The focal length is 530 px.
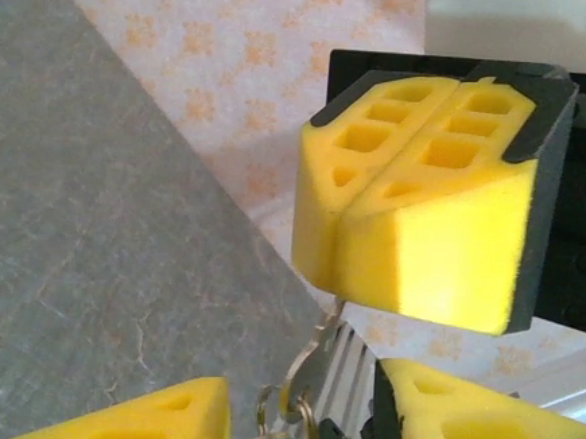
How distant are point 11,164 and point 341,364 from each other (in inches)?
18.42

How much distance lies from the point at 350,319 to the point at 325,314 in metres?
0.113

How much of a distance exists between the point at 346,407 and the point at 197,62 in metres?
0.509

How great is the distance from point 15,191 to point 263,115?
381mm

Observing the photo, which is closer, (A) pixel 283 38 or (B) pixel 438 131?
(B) pixel 438 131

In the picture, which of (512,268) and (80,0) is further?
(80,0)

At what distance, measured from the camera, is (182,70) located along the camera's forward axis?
76.5cm

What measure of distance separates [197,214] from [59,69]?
232 mm

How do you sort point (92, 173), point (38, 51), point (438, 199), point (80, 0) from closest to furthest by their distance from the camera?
point (438, 199) → point (92, 173) → point (38, 51) → point (80, 0)

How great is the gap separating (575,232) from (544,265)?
0.012m

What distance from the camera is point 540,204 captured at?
0.340 ft

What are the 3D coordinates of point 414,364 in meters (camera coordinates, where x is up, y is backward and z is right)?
(-0.025, -0.091, 0.021)

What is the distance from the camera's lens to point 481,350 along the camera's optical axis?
756mm

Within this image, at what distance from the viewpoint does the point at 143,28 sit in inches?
30.09

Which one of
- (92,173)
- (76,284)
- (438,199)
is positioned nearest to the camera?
(438,199)

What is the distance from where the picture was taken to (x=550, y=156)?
0.103 m

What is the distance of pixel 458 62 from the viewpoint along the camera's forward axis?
143 millimetres

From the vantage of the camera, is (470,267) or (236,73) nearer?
(470,267)

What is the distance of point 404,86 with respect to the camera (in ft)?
0.417

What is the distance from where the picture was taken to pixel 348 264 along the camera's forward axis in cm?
8.9

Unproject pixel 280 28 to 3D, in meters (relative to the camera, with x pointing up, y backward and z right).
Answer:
(0.260, -0.709, -0.017)

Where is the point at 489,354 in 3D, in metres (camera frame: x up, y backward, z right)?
(-0.190, -0.753, 0.277)

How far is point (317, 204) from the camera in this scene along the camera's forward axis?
0.311 feet
